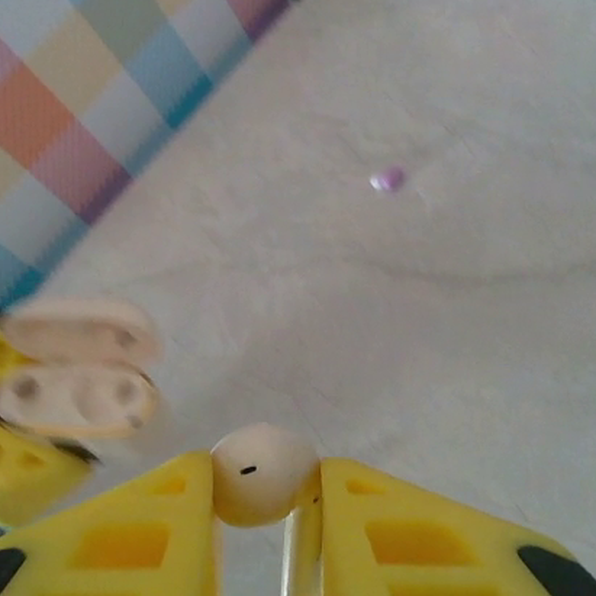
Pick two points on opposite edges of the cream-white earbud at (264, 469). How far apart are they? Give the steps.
Real size: about 1.5 cm
Opposite edges: (262, 422), (268, 524)
Size in pixels = sqrt((268 - 262)^2 + (524 - 422)^2) = 102 px
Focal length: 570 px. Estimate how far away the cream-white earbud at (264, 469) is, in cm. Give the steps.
Depth = focal length * real size / size in pixels = 570 * 1.5 / 102 = 8.4 cm
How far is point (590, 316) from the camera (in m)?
0.340
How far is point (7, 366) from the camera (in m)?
0.189
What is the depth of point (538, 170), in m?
0.415
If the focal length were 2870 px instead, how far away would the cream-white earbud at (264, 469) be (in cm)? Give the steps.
Depth = focal length * real size / size in pixels = 2870 * 1.5 / 102 = 42.2 cm
